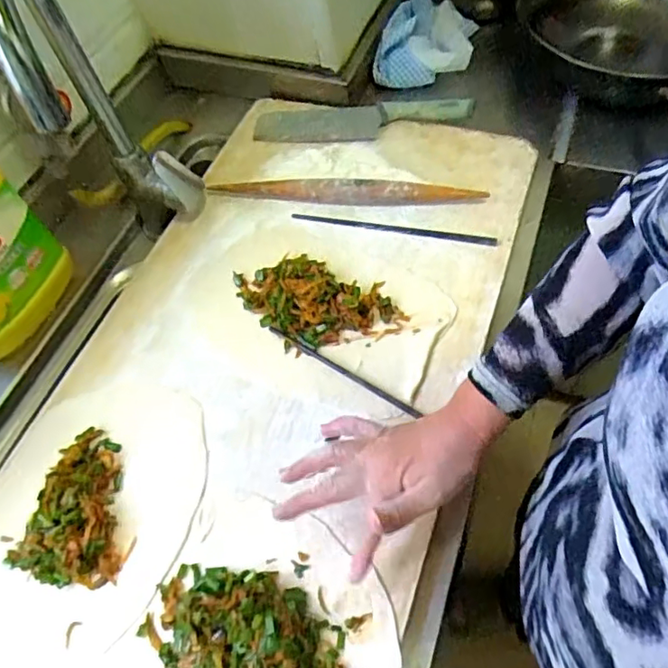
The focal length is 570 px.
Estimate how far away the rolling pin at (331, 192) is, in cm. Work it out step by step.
Edges: (206, 191), (489, 192)
Physical size ~ 33.3 cm
Size in the image = sqrt((489 - 206)**2 + (192 - 191)**2) = 283 px
Distance from the camera = focal length * physical size / size in the image = 570 * 33.3 / 283 = 67.1 cm
